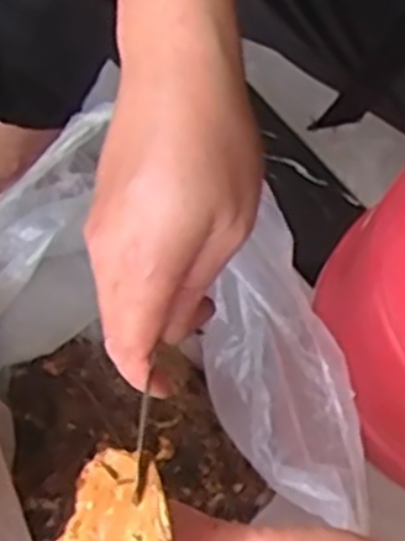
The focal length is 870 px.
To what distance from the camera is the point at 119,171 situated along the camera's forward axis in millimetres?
357

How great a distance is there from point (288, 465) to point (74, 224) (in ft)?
0.695

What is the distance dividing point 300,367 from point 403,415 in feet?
0.317

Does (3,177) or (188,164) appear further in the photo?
(3,177)

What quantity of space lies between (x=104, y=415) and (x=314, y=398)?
0.572ft

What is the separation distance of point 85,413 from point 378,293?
0.248m

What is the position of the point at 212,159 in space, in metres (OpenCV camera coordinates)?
(0.004, -0.043, 0.346)

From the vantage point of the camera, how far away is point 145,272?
348 mm

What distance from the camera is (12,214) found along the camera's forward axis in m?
0.568

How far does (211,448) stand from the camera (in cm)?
68.0

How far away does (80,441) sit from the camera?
68.2 cm

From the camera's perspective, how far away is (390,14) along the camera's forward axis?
0.452m

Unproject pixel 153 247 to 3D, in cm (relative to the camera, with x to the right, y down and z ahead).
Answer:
(-1.9, -0.9, 34.6)

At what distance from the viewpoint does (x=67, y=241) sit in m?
0.573

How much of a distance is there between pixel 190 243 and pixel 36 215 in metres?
0.232

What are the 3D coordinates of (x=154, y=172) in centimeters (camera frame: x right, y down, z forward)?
(-1.9, -3.8, 34.6)

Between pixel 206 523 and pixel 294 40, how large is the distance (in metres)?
0.251

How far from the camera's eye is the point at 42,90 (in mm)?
615

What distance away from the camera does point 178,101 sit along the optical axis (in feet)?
1.142
